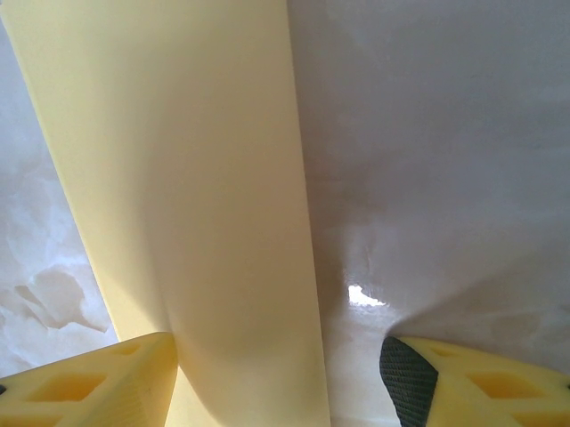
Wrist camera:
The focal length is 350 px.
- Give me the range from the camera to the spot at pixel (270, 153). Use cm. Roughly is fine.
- 8 centimetres.
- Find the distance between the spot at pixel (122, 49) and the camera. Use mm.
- It's roughly 84 millimetres from the lens.
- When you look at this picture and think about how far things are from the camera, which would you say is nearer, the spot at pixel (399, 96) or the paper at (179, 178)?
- The spot at pixel (399, 96) is nearer the lens.
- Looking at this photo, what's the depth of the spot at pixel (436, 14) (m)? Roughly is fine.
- Approximately 0.06 metres.
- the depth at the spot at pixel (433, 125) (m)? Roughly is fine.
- I'd say 0.07 metres.
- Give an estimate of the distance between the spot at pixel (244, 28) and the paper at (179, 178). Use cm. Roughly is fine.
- Close to 4 centimetres.
